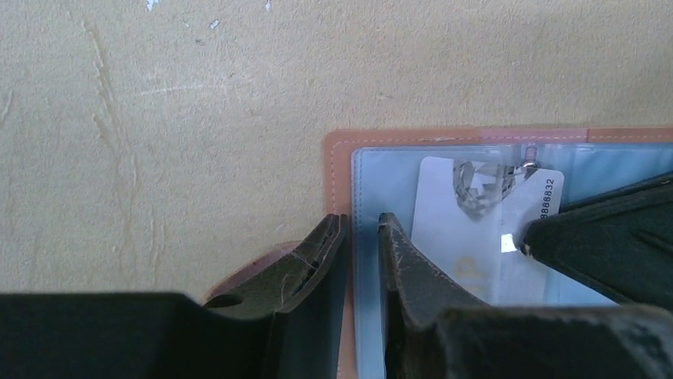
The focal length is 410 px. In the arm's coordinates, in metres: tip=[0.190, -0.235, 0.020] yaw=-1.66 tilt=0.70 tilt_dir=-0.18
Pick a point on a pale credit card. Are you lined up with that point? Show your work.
Pale credit card: pixel (470, 218)
Going straight down, the gripper lands at: (361, 217)
Gap right in the picture ≈ 0.041 m
Gap up in the picture ≈ 0.000 m
Picture right, in the arm's axes = (cos(yaw), sin(yaw)) = (cos(-1.66), sin(-1.66)) = (-0.089, -0.996)
Picture up, in the arm's axes = (-sin(yaw), cos(yaw)) = (0.996, -0.089)
Move = gap right × picture right + gap up × picture up = 0.041 × (-0.089, -0.996) + 0.000 × (0.996, -0.089) = (-0.004, -0.041) m
Target = tip + move = (0.190, -0.235) + (-0.004, -0.041) = (0.186, -0.276) m
Distance to move = √((-0.004)² + (-0.041)²) = 0.041 m
Lined up (within 0.02 m)? 0.041 ≥ 0.02, so no
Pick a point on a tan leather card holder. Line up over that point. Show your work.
Tan leather card holder: pixel (336, 171)
Going straight down, the gripper lands at: (361, 217)
Gap right in the picture ≈ -0.010 m
Gap up in the picture ≈ 0.017 m
Picture right, in the arm's axes = (cos(yaw), sin(yaw)) = (cos(-1.66), sin(-1.66)) = (-0.089, -0.996)
Picture up, in the arm's axes = (-sin(yaw), cos(yaw)) = (0.996, -0.089)
Move = gap right × picture right + gap up × picture up = -0.010 × (-0.089, -0.996) + 0.017 × (0.996, -0.089) = (0.018, 0.008) m
Target = tip + move = (0.190, -0.235) + (0.018, 0.008) = (0.208, -0.227) m
Distance to move = √(0.018² + 0.008²) = 0.01970 m
Already lined up (within 0.02 m)? 0.01970 < 0.02, so yes
